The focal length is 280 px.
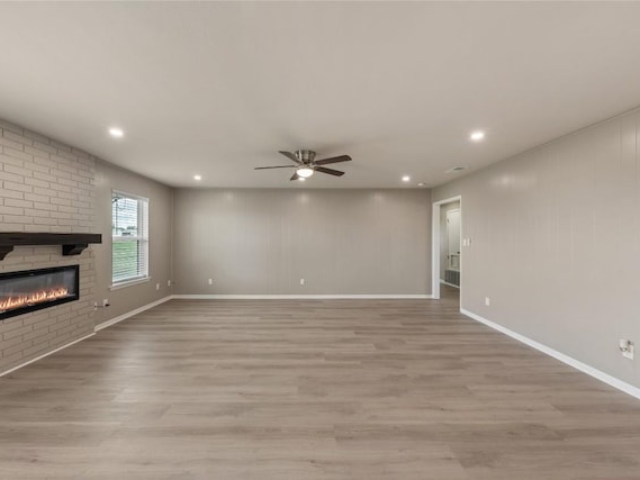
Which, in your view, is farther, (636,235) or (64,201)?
(64,201)

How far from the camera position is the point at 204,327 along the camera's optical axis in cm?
438

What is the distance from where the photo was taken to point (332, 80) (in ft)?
6.92

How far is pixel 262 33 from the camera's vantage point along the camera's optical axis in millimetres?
1606

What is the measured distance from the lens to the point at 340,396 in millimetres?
2507

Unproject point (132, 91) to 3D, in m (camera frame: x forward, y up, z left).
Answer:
(2.20, 1.19, 1.52)

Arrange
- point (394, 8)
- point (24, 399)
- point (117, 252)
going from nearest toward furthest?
1. point (394, 8)
2. point (24, 399)
3. point (117, 252)

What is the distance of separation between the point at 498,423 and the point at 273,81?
309 centimetres

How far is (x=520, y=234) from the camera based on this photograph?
404cm

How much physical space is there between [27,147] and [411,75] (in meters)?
3.99

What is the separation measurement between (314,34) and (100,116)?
232 cm

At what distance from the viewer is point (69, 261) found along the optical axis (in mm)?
3522

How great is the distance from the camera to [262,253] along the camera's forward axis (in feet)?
21.6

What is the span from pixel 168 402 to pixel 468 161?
15.9 feet

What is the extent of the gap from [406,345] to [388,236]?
3.40 metres

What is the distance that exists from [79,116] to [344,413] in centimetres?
363

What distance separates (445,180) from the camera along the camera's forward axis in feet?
19.2

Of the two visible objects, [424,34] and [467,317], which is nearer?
[424,34]

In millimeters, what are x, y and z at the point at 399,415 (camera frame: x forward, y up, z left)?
(2258, -1385, -623)

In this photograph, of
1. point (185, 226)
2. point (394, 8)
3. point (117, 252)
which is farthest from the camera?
point (185, 226)

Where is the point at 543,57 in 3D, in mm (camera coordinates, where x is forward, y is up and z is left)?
(1892, 1182, -1443)

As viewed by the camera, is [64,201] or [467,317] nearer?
[64,201]

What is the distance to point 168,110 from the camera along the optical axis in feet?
8.36
